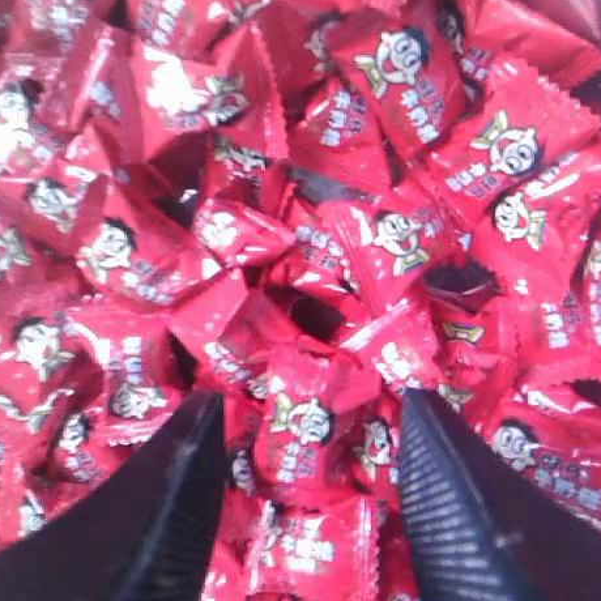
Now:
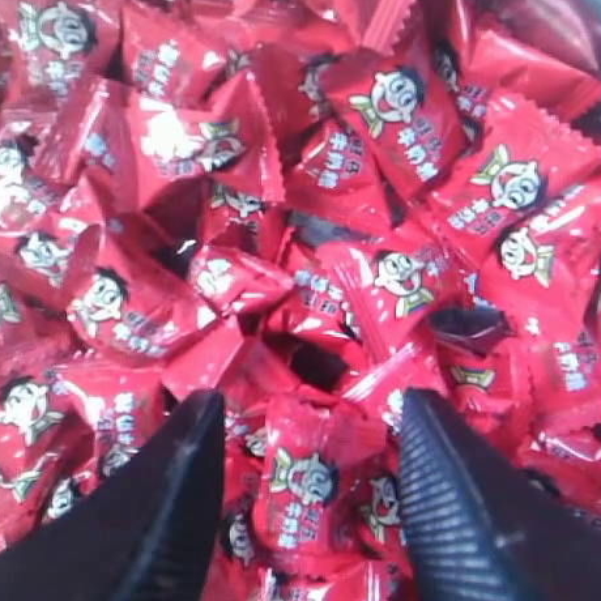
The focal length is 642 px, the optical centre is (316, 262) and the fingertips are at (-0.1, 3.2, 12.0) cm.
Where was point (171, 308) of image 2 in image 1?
[178, 259]
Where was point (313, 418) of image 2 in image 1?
[312, 367]
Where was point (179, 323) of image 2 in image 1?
[185, 273]
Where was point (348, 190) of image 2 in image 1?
[349, 148]
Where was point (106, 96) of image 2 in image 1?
[111, 44]
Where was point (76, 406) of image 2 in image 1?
[86, 347]
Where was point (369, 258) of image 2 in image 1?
[368, 217]
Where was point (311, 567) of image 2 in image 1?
[307, 500]
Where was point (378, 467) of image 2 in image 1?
[371, 412]
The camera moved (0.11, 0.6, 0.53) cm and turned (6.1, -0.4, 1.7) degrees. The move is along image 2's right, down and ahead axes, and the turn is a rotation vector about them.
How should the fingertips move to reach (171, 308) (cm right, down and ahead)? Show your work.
In image 1: (178, 259)
Lens distortion: small
With the camera's turn undone = (178, 259) rotated by (-6.1, 0.4, -1.7) degrees = (183, 332)
Shift in y = 332 - 308 = 24 px
Pixels from centre = 332 - 262 = 70 px
Depth = (focal length * move down - pixels from centre * move ahead) / shift = (642 * 0.6 - 70 * 0.53) / 24 = (385.2 - 37.1) / 24 = 348.1 / 24 = 14.5 cm
Right of the camera = (x - centre x) * depth / focal length = (171 - 316) * 14.5 / 642 = -3.3 cm
Down from the camera = (y - centre y) * depth / focal length = (308 - 262) * 14.5 / 642 = 1.0 cm
From the fingertips = (right, down, depth) - fingertips = (-3.3, 1.0, 14.5) - (-0.1, 3.2, 12.0) = (-3.2, -2.2, 2.5) cm
Between the fingers? no
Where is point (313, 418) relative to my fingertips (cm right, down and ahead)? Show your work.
In image 1: (312, 367)
Lens distortion: small
With the camera's turn undone = (312, 367) rotated by (-6.1, 0.4, -1.7) degrees = (321, 439)
Shift in y = 439 - 418 = 21 px
Pixels from centre = 439 - 262 = 177 px
Depth = (focal length * move down - pixels from centre * move ahead) / shift = (642 * 0.6 - 177 * 0.53) / 21 = (385.2 - 93.81) / 21 = 291.39 / 21 = 13.9 cm
Right of the camera = (x - centre x) * depth / focal length = (313 - 316) * 13.9 / 642 = -0.1 cm
Down from the camera = (y - centre y) * depth / focal length = (418 - 262) * 13.9 / 642 = 3.4 cm
From the fingertips = (right, down, depth) - fingertips = (-0.1, 3.4, 13.9) - (-0.1, 3.2, 12.0) = (0.0, 0.2, 1.9) cm
Between the fingers? no
